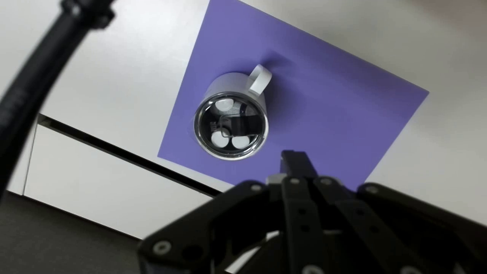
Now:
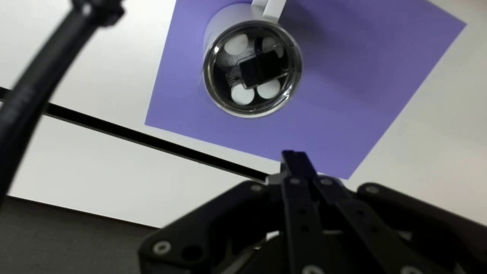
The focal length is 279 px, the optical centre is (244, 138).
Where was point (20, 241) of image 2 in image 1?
[50, 243]
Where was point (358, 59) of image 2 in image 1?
[333, 115]
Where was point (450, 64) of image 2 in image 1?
[419, 124]
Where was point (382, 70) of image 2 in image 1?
[356, 125]
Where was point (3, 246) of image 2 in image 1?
[37, 245]
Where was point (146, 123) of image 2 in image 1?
[158, 155]
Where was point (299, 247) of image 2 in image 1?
on the gripper
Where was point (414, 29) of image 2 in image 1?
[381, 94]
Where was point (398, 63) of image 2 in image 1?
[370, 120]
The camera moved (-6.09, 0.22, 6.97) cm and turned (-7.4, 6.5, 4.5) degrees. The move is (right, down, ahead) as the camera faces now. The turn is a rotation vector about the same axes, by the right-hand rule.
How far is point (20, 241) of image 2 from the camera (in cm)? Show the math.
Match in image 1: (50, 243)
Lens distortion: small
With the camera's turn undone = (50, 243) rotated by (7.4, -6.5, -4.5) degrees = (17, 227)
Parallax in y = 227 - 241 = -14 px
Pixels from centre = 227 - 138 = 89 px
Depth = (focal length * move down - pixels from centre * move ahead) / parallax = (279 * 0.22 - 89 * 6.97) / (-14) = (61.38 - 620.33) / (-14) = -558.95 / (-14) = 39.9 cm
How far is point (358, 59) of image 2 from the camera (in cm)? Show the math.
Match in image 1: (333, 115)
Lens distortion: small
With the camera's turn undone = (333, 115) rotated by (7.4, -6.5, -4.5) degrees = (297, 74)
Parallax in x = 297 - 358 = -61 px
Pixels from centre = 297 - 244 = 53 px
Depth = (focal length * move right - pixels from centre * move ahead) / parallax = (279 * (-6.09) - 53 * 6.97) / (-61) = (-1699.11 - 369.41) / (-61) = -2068.52 / (-61) = 33.9 cm
